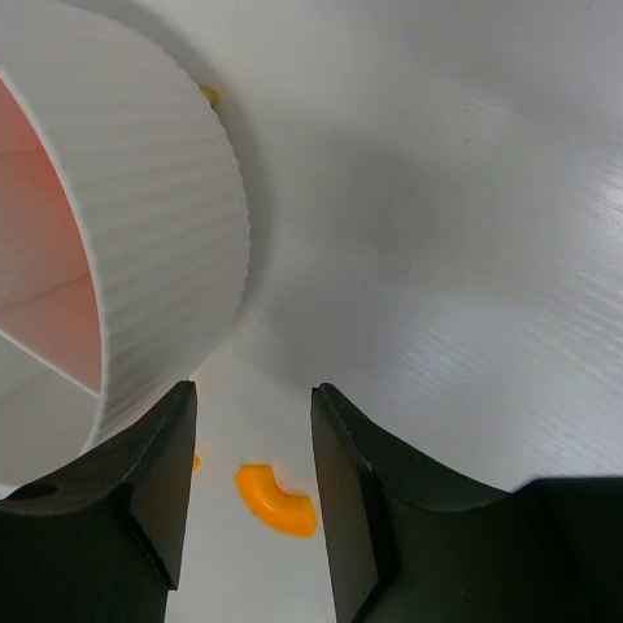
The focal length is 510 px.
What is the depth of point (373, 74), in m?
0.16
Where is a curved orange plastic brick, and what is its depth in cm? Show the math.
Pixel: (288, 513)
Edge pixels: (237, 472), (313, 532)
Apparent span = √((313 - 237)² + (532 - 472)²) = 97 px
Real span ≈ 4.4 cm
Depth = focal length · real span / apparent span = 510 · 4.4 / 97 = 23.1 cm
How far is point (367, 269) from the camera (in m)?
0.18
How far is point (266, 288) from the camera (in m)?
0.20
